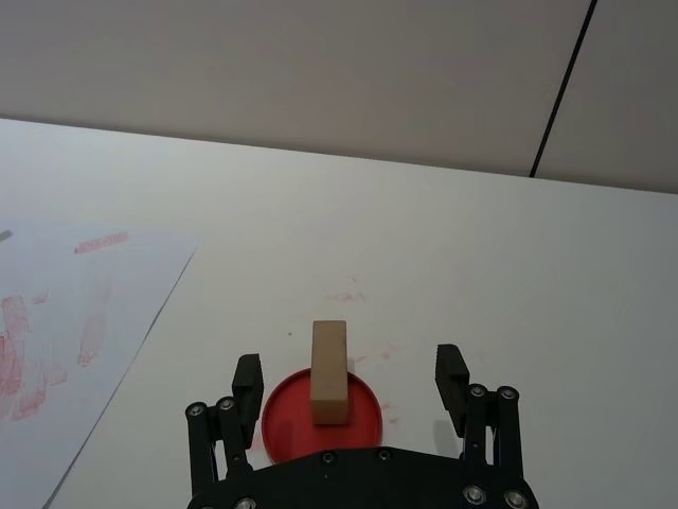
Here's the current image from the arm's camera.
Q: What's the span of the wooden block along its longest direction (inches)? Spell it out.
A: two inches
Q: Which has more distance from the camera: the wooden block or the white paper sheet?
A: the white paper sheet
